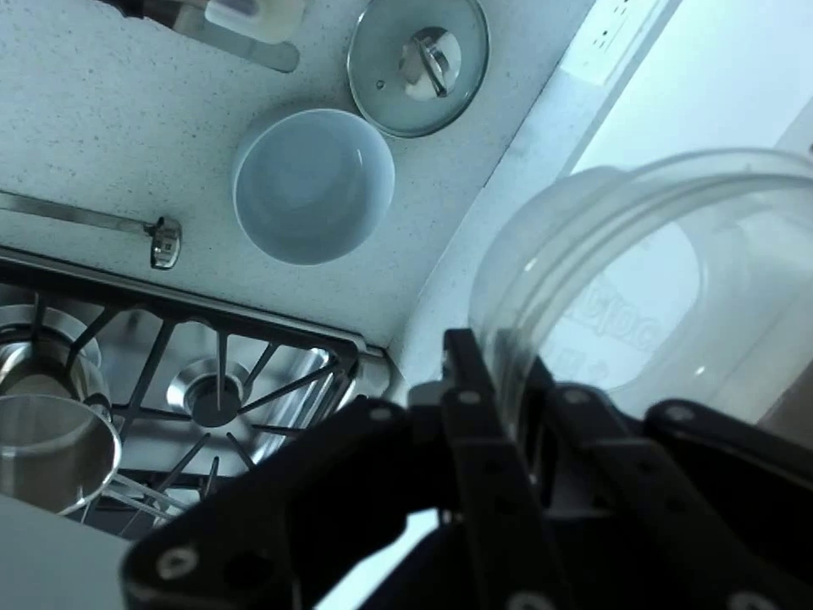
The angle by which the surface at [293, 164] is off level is 6°.
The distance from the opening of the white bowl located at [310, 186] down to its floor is 55 millimetres.
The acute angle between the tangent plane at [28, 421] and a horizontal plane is 5°.
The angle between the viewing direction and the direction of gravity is 43°.
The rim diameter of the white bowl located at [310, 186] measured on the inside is 167 millimetres.
